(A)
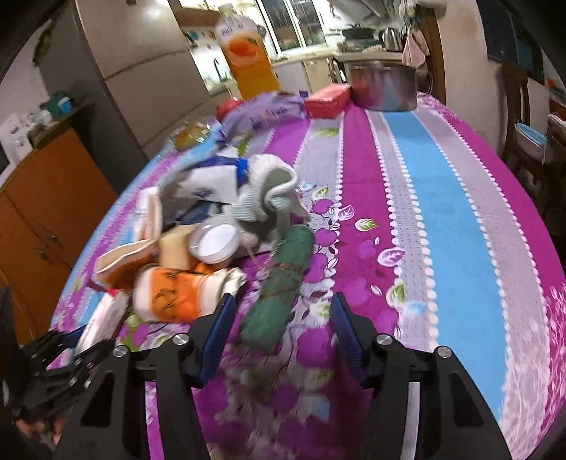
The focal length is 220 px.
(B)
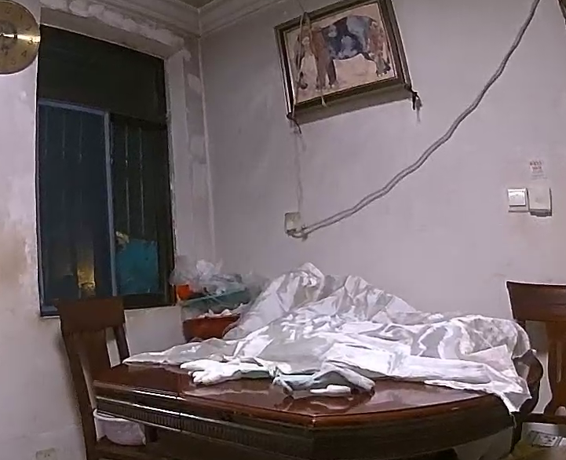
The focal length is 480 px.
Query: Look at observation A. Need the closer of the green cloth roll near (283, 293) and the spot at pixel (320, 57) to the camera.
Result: The green cloth roll near (283, 293), by the look of it.
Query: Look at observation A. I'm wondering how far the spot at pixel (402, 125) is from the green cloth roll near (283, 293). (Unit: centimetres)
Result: Close to 33.4 cm.
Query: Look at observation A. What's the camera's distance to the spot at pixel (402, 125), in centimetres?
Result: The spot at pixel (402, 125) sits about 28.4 cm away.
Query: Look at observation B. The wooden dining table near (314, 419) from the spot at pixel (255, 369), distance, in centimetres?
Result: I get 34.3 cm.
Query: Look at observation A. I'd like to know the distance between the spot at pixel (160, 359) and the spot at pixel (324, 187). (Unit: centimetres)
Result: Around 21.6 cm.
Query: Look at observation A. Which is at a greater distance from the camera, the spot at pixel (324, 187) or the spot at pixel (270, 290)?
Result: The spot at pixel (324, 187).
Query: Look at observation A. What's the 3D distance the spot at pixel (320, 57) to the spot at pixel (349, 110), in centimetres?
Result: Around 253.8 cm, point to point.
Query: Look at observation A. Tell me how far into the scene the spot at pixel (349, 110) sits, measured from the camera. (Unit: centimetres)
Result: I'd estimate 36.3 cm.
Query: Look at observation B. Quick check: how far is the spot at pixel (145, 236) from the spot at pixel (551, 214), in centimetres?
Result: About 183.9 cm.
